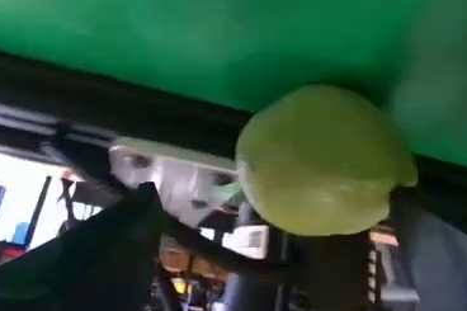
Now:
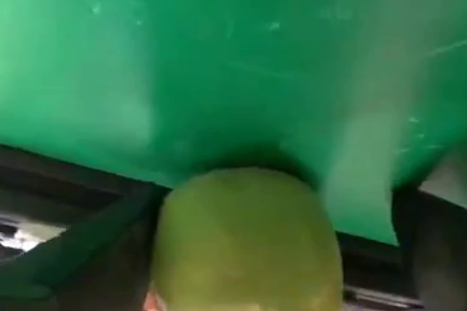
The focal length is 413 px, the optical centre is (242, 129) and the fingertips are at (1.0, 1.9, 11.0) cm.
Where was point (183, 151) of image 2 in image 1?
[263, 71]
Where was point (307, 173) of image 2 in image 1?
[369, 85]
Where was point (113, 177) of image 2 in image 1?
[203, 103]
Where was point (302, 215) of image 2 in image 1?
[358, 110]
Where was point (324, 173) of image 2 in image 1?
[392, 86]
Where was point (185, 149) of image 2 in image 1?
[265, 69]
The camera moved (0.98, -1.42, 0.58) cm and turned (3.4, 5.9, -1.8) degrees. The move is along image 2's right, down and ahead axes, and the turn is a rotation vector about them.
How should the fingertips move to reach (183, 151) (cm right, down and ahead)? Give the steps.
Match in image 1: (263, 71)
Lens distortion: small
With the camera's turn undone = (263, 71) rotated by (-3.4, -5.9, 1.8) degrees = (222, 96)
Shift in y = 96 − 151 = -55 px
Pixels from centre = 96 − 129 = -33 px
Depth = (focal length × move down − pixels from centre × move ahead) ÷ shift = (413 × (-1.42) − (-33) × 0.58) ÷ (-55) = (-586.46 − (-19.14)) ÷ (-55) = -567.32 ÷ (-55) = 10.3 cm
Right of the camera = (x − centre x) × depth ÷ focal length = (183 − 242) × 10.3 ÷ 413 = -1.5 cm
Down from the camera = (y − centre y) × depth ÷ focal length = (151 − 129) × 10.3 ÷ 413 = 0.5 cm
Offset = (right, down, depth) − fingertips = (-1.5, 0.5, 10.3) − (1.0, 1.9, 11.0) = (-2.5, -1.4, -0.7) cm
Would closing now pinch that exact spot? maybe
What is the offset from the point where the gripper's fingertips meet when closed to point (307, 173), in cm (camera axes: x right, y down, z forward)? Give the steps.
Match in image 1: (369, 85)
Lens distortion: small
With the camera's turn undone = (369, 85) rotated by (-3.4, -5.9, 1.8) degrees = (324, 114)
Shift in y = 114 − 173 = -59 px
Pixels from centre = 114 − 129 = -15 px
Depth = (focal length × move down − pixels from centre × move ahead) ÷ shift = (413 × (-1.42) − (-15) × 0.58) ÷ (-59) = (-586.46 − (-8.7)) ÷ (-59) = -577.76 ÷ (-59) = 9.8 cm
Right of the camera = (x − centre x) × depth ÷ focal length = (307 − 242) × 9.8 ÷ 413 = 1.5 cm
Down from the camera = (y − centre y) × depth ÷ focal length = (173 − 129) × 9.8 ÷ 413 = 1.0 cm
Offset = (right, down, depth) − fingertips = (1.5, 1.0, 9.8) − (1.0, 1.9, 11.0) = (0.5, -0.9, -1.2) cm
Would closing now pinch that exact spot? maybe
